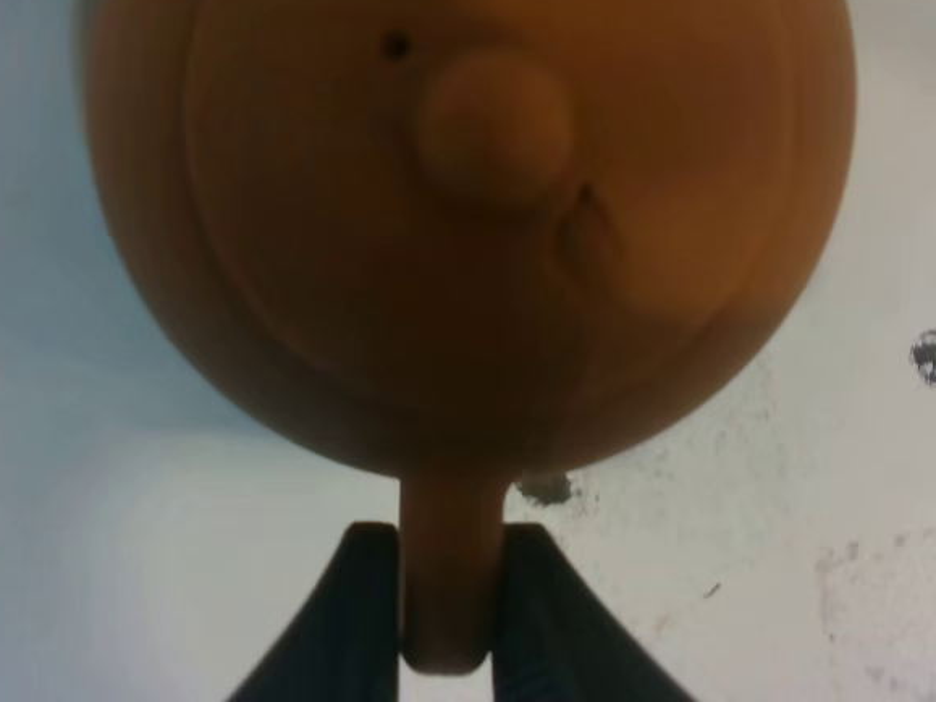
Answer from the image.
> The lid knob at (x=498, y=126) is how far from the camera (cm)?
Approx. 9 centimetres.
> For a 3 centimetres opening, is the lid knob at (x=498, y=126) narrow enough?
Yes.
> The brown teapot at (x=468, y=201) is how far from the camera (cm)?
Approx. 10 centimetres.
